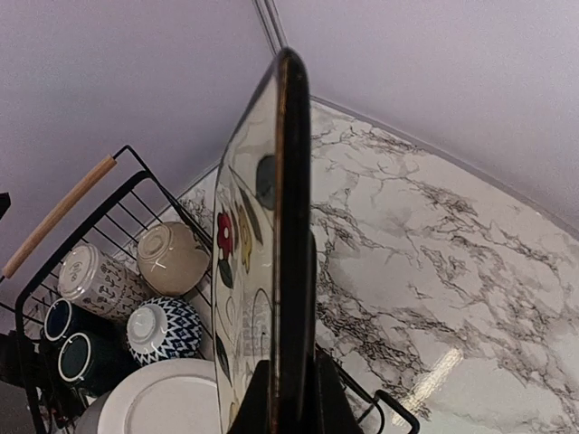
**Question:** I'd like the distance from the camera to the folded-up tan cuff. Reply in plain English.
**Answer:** No folded-up tan cuff in view, so I can't say.

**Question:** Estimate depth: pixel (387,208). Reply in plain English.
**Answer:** Looks like 43.8 centimeters.

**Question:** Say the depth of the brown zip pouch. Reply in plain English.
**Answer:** This photo doesn't show any brown zip pouch.

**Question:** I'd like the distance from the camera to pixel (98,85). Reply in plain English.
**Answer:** Close to 45.5 centimeters.

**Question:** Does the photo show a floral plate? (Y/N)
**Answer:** Y

